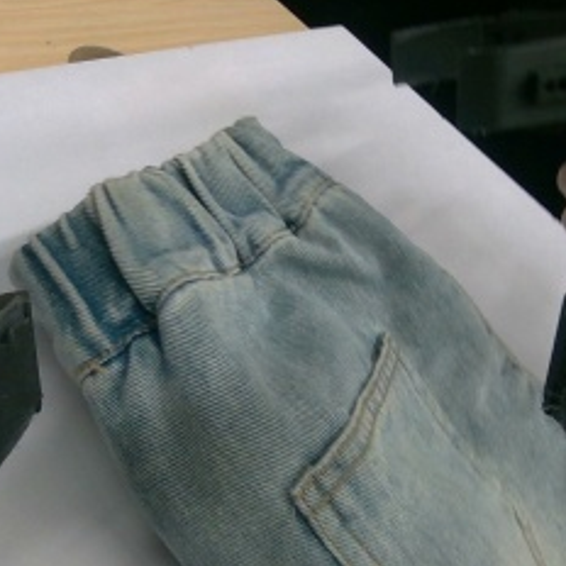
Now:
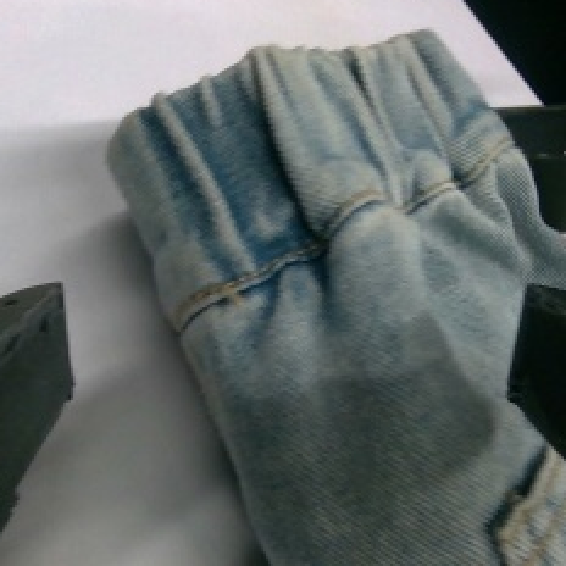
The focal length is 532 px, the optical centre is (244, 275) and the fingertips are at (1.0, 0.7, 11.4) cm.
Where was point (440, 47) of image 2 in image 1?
[254, 131]
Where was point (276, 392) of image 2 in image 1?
[134, 427]
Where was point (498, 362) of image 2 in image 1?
[312, 371]
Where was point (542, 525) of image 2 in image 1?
[329, 482]
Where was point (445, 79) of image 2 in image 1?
[259, 155]
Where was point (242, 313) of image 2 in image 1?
[107, 377]
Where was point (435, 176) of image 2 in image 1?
[265, 231]
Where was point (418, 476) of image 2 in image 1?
[232, 466]
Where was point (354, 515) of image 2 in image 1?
[199, 499]
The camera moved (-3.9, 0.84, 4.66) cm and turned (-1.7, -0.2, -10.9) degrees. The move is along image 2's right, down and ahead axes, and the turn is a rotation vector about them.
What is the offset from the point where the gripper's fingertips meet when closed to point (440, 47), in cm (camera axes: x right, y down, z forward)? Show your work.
Match in image 1: (254, 131)
Lens distortion: small
Without the rotation = (254, 131) rotated by (1.7, 0.2, 10.9) degrees = (285, 119)
Parallax in x = 285 - 440 = -155 px
Pixels from centre = 285 - 244 = 41 px
Depth = (focal length * move right - pixels from centre * move ahead) / parallax = (532 * (-3.9) - 41 * 4.66) / (-155) = (-2074.8 - 191.06) / (-155) = -2265.86 / (-155) = 14.6 cm
Right of the camera = (x - centre x) * depth / focal length = (440 - 244) * 14.6 / 532 = 5.4 cm
Down from the camera = (y - centre y) * depth / focal length = (47 - 275) * 14.6 / 532 = -6.3 cm
From the fingertips = (right, down, depth) - fingertips = (5.4, -6.3, 14.6) - (1.0, 0.7, 11.4) = (4.4, -7.0, 3.2) cm
Would the fingertips close on that exact spot? no
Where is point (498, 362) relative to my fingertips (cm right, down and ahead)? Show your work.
Match in image 1: (312, 371)
Lens distortion: small
Without the rotation = (312, 371) rotated by (1.7, 0.2, 10.9) degrees = (296, 366)
Parallax in x = 296 - 498 = -202 px
Pixels from centre = 296 - 244 = 52 px
Depth = (focal length * move right - pixels from centre * move ahead) / parallax = (532 * (-3.9) - 52 * 4.66) / (-202) = (-2074.8 - 242.32) / (-202) = -2317.12 / (-202) = 11.5 cm
Right of the camera = (x - centre x) * depth / focal length = (498 - 244) * 11.5 / 532 = 5.5 cm
Down from the camera = (y - centre y) * depth / focal length = (362 - 275) * 11.5 / 532 = 1.9 cm
From the fingertips = (right, down, depth) - fingertips = (5.5, 1.9, 11.5) - (1.0, 0.7, 11.4) = (4.5, 1.2, 0.1) cm
Would the fingertips close on that exact spot? maybe
